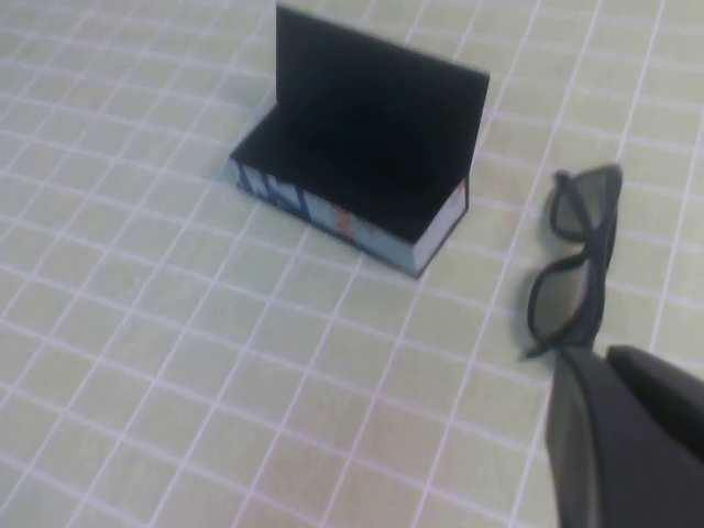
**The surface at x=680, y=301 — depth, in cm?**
42 cm

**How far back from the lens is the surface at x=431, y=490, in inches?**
15 in

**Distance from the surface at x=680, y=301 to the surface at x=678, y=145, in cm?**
13 cm

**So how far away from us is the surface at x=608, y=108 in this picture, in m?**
0.51 m

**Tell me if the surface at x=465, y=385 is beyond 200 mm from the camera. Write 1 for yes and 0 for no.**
1

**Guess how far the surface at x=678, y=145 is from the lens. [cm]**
48 cm

